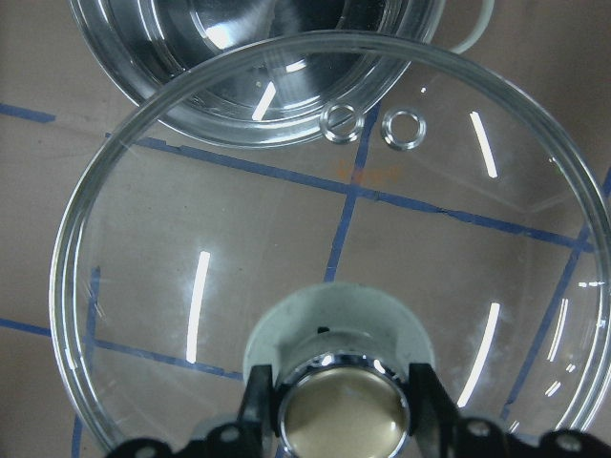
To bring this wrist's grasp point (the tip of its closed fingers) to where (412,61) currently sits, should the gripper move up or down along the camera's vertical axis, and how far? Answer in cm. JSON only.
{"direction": "up", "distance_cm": 12.8}

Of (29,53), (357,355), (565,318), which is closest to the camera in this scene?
(357,355)

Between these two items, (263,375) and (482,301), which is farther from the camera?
(482,301)

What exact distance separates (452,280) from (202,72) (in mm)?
358

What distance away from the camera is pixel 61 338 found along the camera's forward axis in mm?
191

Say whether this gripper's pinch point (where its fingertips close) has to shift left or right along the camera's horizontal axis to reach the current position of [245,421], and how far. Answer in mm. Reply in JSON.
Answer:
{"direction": "left", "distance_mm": 28}

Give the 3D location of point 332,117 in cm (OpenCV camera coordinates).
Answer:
(1.8, -7.9, 31.7)

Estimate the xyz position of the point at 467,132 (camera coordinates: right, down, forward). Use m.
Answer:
(0.150, -0.091, 0.418)

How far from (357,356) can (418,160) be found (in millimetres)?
319

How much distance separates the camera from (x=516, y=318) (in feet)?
1.531

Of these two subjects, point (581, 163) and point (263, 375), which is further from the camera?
point (581, 163)

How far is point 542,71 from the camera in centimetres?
40.1

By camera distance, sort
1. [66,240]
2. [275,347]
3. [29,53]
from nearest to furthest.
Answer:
[275,347]
[66,240]
[29,53]

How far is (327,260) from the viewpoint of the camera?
45.9 cm

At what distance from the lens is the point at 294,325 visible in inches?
6.32

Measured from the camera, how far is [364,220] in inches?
17.57

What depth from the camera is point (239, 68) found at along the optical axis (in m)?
0.182

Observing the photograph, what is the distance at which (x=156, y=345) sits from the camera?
49.6 cm

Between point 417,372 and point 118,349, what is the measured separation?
44.1 centimetres

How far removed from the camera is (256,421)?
0.388ft

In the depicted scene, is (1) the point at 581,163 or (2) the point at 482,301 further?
(2) the point at 482,301

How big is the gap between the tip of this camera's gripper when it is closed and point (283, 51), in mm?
133

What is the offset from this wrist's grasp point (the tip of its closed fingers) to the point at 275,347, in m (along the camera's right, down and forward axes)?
(-0.023, -0.014, 0.001)

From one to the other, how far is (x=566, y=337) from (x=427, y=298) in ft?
0.511

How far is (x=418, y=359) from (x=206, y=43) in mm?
323

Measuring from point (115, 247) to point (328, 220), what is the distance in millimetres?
225

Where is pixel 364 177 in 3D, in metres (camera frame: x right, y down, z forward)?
(0.055, -0.050, 0.435)
